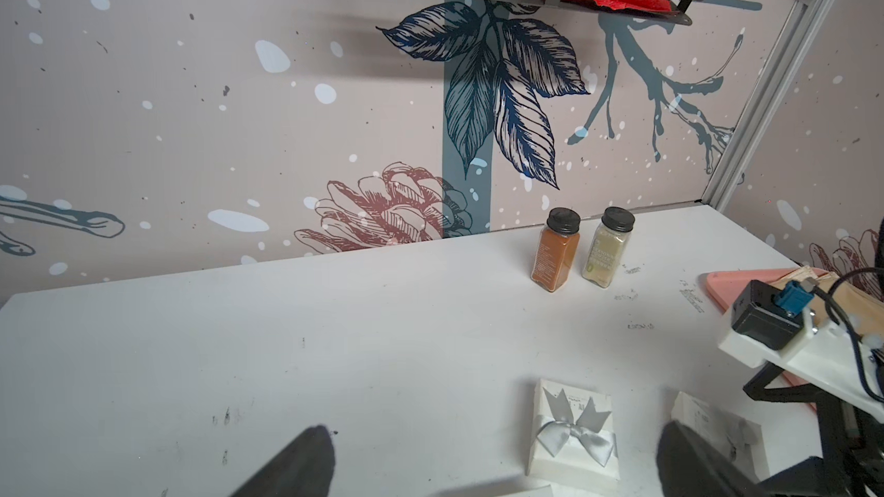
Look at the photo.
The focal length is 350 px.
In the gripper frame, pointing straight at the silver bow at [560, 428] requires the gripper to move down.
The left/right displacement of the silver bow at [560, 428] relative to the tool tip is 2 inches to the right.
